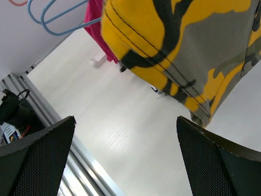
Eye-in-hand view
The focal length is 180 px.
### what is distance between the surface at (84, 61) and the surface at (30, 114)
roughly 24.5 centimetres

### Tell me if the surface at (38, 162) is beyond 17 centimetres from the camera. Reply YES or NO.
NO

### Looking at this photo, is the surface at (174, 136) or the surface at (65, 135) farther from where the picture was taken?
the surface at (174, 136)

